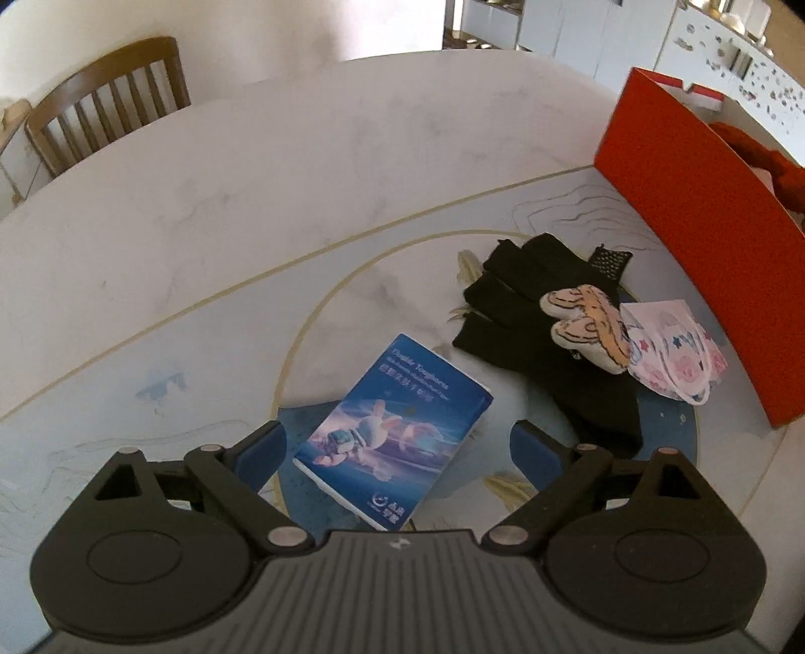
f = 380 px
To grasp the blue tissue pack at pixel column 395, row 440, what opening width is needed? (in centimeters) 5.1 cm, roughly.
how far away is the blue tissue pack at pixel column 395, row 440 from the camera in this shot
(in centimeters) Looks like 14.8 cm.
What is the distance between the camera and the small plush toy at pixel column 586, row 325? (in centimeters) Estimated at 16.6 cm.
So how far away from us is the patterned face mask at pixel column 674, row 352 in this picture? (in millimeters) Its depth is about 196 mm.
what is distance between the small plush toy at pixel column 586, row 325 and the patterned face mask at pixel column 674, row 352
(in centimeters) Just about 9.3 cm.
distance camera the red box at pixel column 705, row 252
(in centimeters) About 20.9 cm from the camera.
